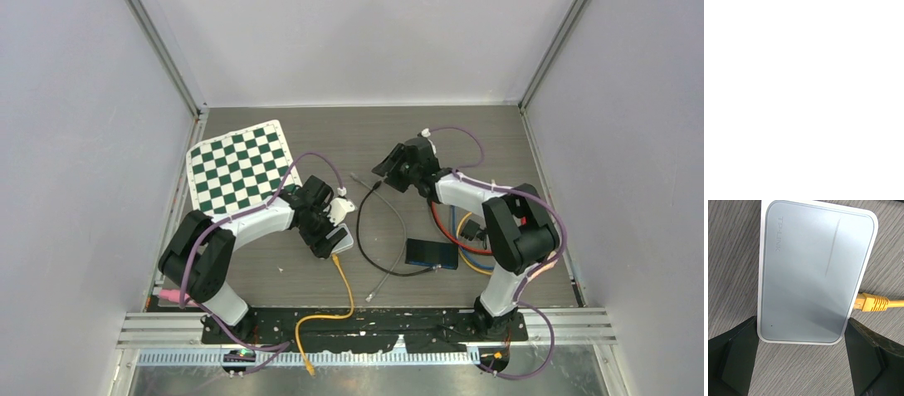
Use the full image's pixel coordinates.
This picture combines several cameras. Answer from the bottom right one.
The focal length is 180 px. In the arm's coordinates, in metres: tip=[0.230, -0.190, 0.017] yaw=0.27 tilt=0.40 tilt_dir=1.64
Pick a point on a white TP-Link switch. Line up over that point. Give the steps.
White TP-Link switch: at (815, 269)
Spot straight below the gripper: (800, 319)
Offset right in the picture: about 0.009 m
Offset up in the picture: about 0.050 m
Picture right, in the arm's axes = (cos(yaw), sin(yaw)) = (cos(0.27), sin(0.27)) = (0.964, 0.267)
Picture up, in the arm's axes = (-sin(yaw), cos(yaw)) = (-0.267, 0.964)
Move = offset right * picture right + offset up * picture up = 0.009 * (0.964, 0.267) + 0.050 * (-0.267, 0.964) = (-0.005, 0.051) m
New position = tip + move = (0.230, -0.190) + (-0.005, 0.051) = (0.225, -0.139) m
Length of the move = sqrt((-0.005)^2 + 0.051^2) = 0.051 m
Lined up before moving (within 0.02 m)? 0.051 >= 0.02, so no
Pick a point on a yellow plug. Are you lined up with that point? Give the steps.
Yellow plug: at (872, 302)
Spot straight below the gripper: (800, 319)
Offset right in the picture: about 0.057 m
Offset up in the picture: about 0.018 m
Picture right, in the arm's axes = (cos(yaw), sin(yaw)) = (cos(0.27), sin(0.27)) = (0.964, 0.267)
Picture up, in the arm's axes = (-sin(yaw), cos(yaw)) = (-0.267, 0.964)
Move = offset right * picture right + offset up * picture up = 0.057 * (0.964, 0.267) + 0.018 * (-0.267, 0.964) = (0.050, 0.033) m
New position = tip + move = (0.230, -0.190) + (0.050, 0.033) = (0.280, -0.157) m
Length of the move = sqrt(0.050^2 + 0.033^2) = 0.060 m
Lined up (within 0.02 m)? 0.060 >= 0.02, so no
